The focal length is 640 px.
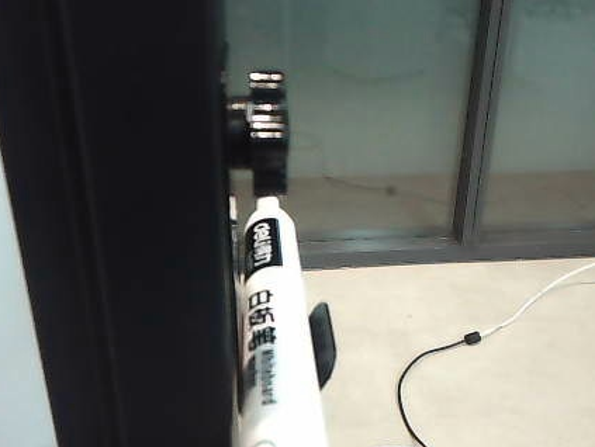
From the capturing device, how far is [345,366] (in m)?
1.522

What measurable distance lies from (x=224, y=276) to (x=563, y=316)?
1.744 meters

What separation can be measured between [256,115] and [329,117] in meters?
1.640

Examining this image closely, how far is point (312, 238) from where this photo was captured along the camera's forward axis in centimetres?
189.8

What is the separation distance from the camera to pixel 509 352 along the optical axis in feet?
5.101

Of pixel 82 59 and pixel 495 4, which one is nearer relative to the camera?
pixel 82 59

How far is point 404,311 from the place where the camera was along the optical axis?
1707 millimetres

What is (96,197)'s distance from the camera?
10.1cm

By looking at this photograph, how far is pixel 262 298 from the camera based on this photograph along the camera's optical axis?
14.6cm

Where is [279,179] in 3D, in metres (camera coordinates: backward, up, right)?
(-0.111, 0.008, -0.003)

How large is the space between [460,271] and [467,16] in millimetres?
723

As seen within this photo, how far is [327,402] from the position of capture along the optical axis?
4.639 feet

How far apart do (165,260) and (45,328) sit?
3.1 cm

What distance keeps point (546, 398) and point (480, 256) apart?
58.7cm

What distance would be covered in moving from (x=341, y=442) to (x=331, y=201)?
739 mm

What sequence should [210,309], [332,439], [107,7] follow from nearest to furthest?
[107,7]
[210,309]
[332,439]

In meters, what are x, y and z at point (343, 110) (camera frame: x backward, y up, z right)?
(-1.718, 0.306, 0.125)

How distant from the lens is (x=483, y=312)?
169.7 cm

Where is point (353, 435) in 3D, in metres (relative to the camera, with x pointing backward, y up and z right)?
(-1.330, -0.441, 0.117)

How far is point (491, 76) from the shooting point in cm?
167.3

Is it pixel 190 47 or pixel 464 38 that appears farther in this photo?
pixel 464 38

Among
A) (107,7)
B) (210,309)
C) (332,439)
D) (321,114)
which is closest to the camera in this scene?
(107,7)

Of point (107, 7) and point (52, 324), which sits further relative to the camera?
point (52, 324)
